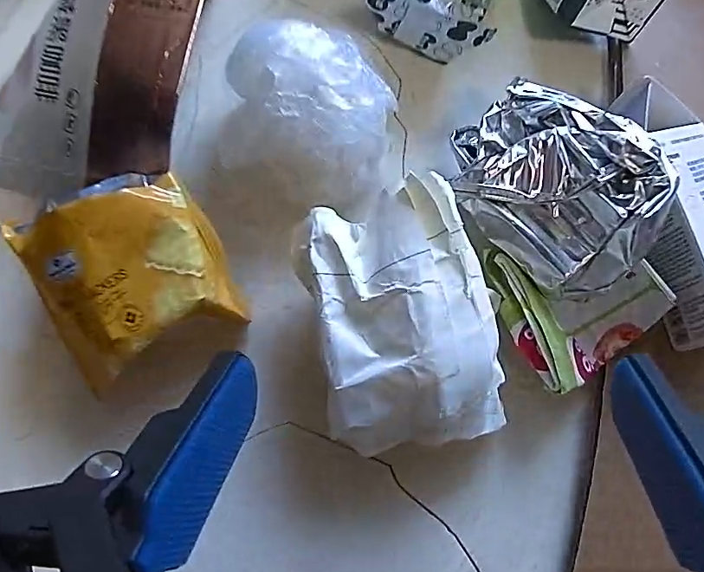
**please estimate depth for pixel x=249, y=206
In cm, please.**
20

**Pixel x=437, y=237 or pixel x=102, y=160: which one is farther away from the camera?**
pixel x=102, y=160

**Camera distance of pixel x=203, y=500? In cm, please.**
9

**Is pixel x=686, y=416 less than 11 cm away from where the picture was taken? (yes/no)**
yes

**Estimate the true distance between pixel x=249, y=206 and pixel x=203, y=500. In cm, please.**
13

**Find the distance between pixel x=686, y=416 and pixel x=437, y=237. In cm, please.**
9

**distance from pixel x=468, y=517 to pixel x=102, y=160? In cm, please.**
18

